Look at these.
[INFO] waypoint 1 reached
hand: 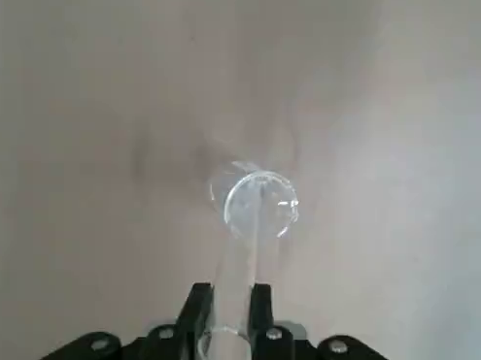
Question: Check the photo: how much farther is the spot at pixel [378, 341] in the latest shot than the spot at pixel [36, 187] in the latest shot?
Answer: 12.7 cm.

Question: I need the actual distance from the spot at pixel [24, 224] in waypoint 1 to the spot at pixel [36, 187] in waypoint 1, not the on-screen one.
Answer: 2.7 cm.

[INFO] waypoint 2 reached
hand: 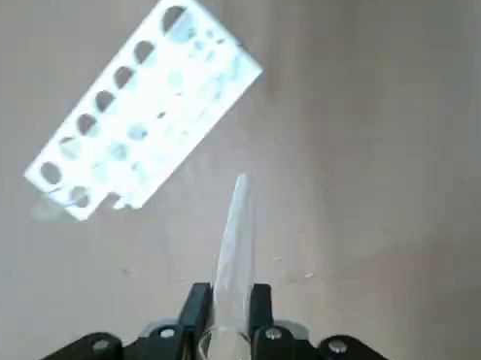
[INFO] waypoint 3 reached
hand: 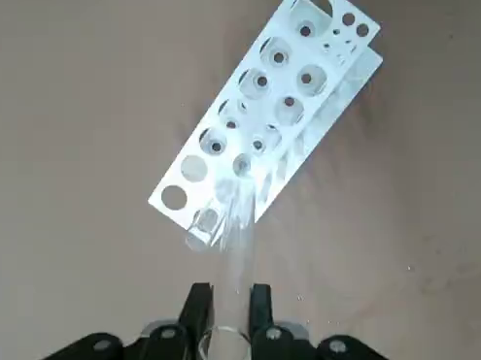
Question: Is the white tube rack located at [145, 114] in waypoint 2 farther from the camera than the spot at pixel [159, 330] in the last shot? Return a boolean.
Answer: True

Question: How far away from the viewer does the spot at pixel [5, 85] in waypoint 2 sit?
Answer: 43.4 cm.

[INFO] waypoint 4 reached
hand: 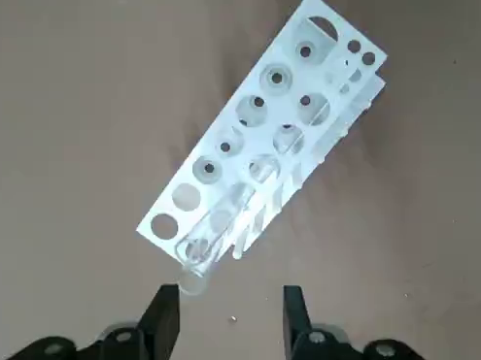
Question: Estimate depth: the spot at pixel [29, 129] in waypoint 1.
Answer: 24.1 cm.

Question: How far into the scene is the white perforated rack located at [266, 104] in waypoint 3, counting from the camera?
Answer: 29.2 cm.

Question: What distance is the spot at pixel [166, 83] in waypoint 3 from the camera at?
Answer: 39.5 cm.

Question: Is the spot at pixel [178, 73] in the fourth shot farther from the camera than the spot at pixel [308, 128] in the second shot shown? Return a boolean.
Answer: False

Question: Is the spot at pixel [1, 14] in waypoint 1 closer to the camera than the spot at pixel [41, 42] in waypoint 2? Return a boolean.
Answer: True

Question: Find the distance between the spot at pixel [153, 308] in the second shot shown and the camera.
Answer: 50.6 cm.

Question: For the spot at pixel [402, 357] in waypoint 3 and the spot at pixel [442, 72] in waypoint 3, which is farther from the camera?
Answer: The spot at pixel [402, 357] in waypoint 3.

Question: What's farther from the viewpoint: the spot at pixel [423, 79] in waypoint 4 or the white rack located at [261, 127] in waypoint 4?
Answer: The spot at pixel [423, 79] in waypoint 4.

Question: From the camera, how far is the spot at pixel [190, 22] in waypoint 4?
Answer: 35.3 cm.

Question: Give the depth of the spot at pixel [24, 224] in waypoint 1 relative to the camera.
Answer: 25.3 cm.

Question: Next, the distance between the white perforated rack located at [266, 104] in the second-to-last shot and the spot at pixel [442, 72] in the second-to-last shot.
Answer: 19.2 cm.

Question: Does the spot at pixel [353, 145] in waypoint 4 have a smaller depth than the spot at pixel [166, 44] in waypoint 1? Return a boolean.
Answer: False

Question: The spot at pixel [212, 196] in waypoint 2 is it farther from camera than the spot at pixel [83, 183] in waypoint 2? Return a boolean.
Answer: True

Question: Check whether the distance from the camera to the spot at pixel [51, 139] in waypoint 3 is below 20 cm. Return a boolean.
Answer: False

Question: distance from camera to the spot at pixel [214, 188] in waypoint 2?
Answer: 45.4 cm.

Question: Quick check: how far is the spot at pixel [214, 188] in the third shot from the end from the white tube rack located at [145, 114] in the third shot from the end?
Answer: 14.6 cm.

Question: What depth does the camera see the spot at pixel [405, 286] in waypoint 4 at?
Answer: 40.0 cm.

